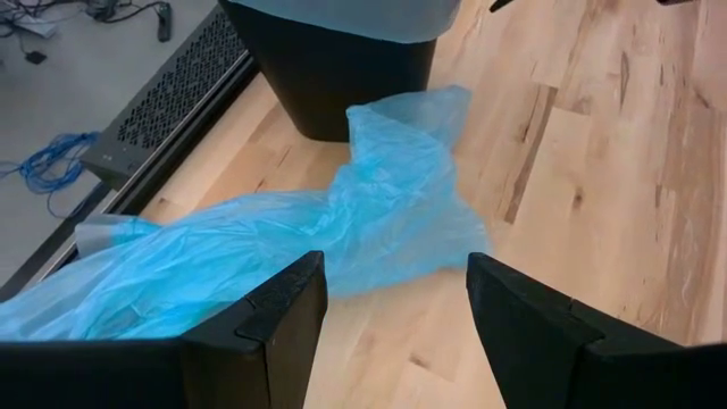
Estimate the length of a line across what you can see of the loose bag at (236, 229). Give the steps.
True size ≈ 35.1 cm
Opposite edges: (45, 278), (456, 175)
Size in pixels = √((456 − 45)² + (278 − 175)²) = 424 px
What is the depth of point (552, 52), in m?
0.461
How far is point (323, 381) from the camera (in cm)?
30.3
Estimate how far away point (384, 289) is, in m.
0.336
